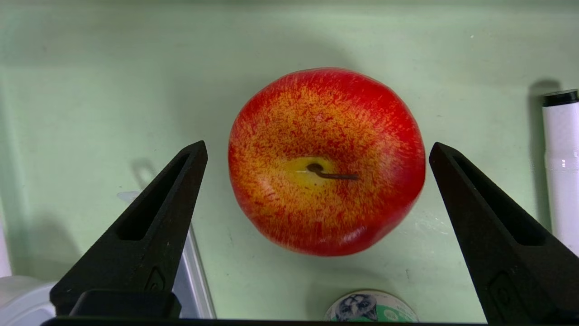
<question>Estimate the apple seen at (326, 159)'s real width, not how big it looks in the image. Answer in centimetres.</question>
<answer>Approximately 7.1 cm.</answer>
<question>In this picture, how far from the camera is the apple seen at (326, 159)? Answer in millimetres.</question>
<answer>Approximately 101 mm.</answer>
